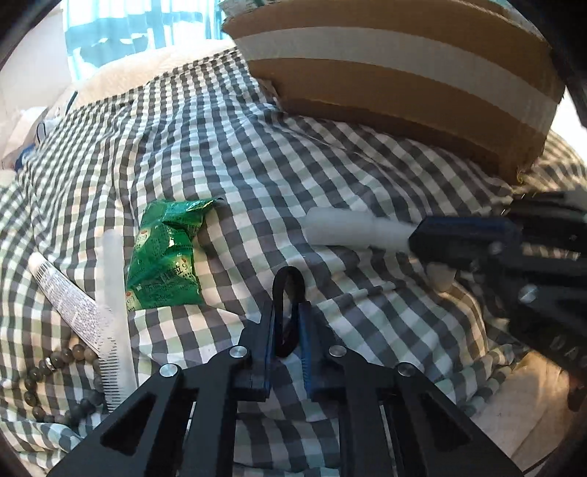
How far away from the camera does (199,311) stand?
115 mm

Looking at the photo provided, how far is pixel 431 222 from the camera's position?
0.321 ft

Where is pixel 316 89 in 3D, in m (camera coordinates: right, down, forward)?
(0.028, -0.144, 0.162)

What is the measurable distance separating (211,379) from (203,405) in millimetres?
11

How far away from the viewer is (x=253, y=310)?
118 mm

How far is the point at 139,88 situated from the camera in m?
0.257

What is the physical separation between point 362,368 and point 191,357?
0.270 feet

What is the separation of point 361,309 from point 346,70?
0.167m

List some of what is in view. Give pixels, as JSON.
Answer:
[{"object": "black hair tie", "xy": [288, 294]}]

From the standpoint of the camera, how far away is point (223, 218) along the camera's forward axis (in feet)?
0.446

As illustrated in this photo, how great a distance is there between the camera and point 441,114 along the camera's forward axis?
0.108 meters

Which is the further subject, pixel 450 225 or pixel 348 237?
pixel 348 237

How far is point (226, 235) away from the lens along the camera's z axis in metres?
0.132

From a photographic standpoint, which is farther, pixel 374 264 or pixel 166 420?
pixel 374 264

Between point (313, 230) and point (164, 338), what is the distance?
0.341 feet

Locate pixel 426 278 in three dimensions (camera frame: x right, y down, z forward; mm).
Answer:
(90, 17, 122)

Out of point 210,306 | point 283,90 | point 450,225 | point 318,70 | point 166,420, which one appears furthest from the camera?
point 283,90

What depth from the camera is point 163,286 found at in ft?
0.373
